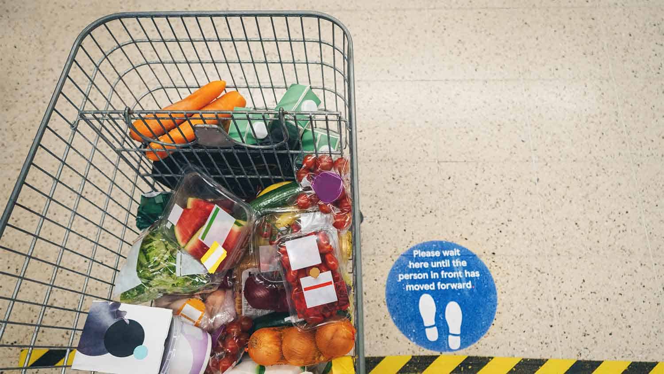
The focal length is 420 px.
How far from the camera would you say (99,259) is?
1.78 metres

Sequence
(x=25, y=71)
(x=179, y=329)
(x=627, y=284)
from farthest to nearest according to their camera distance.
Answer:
1. (x=25, y=71)
2. (x=627, y=284)
3. (x=179, y=329)

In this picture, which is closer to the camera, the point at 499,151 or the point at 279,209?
the point at 279,209

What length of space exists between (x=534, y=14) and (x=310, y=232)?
1.91 m

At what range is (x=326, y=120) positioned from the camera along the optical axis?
0.97 metres

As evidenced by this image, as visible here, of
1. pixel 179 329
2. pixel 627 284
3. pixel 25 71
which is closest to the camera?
pixel 179 329

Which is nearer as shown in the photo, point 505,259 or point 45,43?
point 505,259

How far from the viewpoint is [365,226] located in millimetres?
1830

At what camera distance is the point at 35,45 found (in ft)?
7.18

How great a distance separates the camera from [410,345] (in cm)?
166

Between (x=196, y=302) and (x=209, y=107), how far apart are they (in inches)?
23.3

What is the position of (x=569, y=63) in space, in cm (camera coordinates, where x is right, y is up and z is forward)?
(120, 63, 213)

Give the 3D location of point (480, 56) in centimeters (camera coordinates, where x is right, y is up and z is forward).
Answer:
(75, 67, 214)

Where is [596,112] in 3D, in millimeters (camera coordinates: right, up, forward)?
(1276, 358, 2031)

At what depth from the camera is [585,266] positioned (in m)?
1.77

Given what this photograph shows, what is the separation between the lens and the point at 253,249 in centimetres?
123

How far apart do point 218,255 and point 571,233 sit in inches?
59.4

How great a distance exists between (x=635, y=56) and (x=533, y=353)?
159 cm

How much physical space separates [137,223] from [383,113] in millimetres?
1213

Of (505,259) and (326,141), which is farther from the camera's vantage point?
(505,259)

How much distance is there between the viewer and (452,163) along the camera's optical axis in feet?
6.33

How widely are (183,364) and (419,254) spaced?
41.1 inches

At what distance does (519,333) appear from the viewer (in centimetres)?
167
